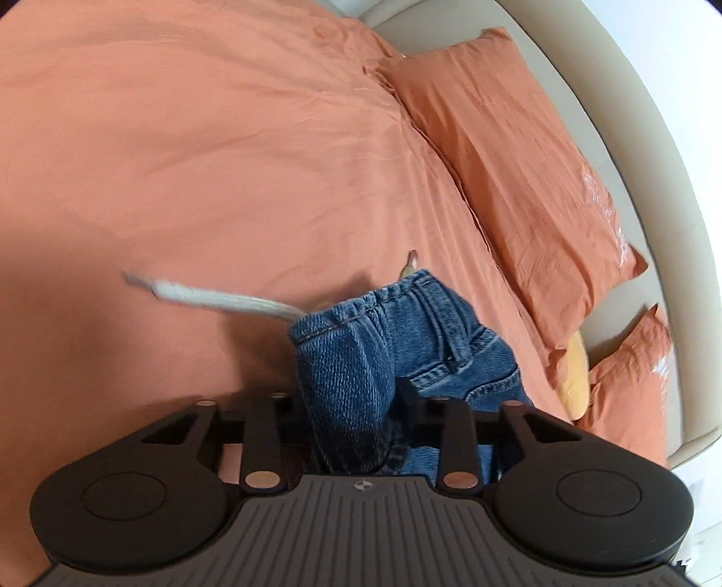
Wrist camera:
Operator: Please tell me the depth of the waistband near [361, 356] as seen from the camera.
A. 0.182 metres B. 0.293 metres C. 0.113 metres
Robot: C
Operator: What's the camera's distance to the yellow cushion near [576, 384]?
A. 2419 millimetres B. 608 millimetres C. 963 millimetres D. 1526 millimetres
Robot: B
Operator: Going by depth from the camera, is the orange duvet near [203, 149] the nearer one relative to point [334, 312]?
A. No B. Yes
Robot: A
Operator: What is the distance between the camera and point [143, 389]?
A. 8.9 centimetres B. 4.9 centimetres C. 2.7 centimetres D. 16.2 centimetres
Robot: A
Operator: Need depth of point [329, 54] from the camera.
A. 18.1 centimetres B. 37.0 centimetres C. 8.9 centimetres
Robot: B
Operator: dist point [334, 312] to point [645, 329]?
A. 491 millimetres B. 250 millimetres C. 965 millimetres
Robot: C
